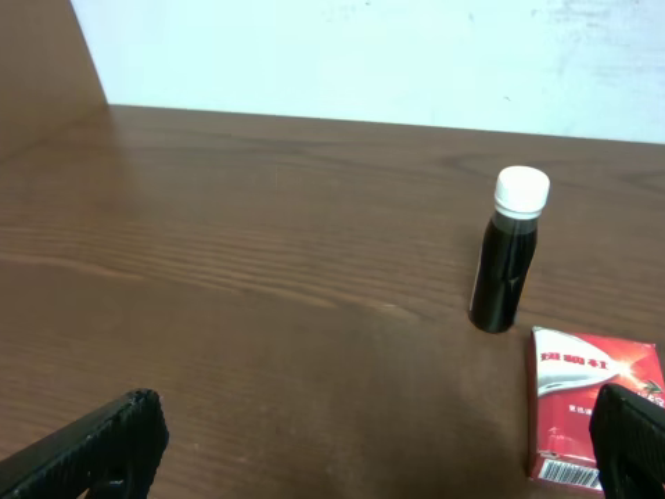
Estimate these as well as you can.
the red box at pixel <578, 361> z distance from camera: 257 mm
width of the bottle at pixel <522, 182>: 31 mm
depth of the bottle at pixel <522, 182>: 253 mm
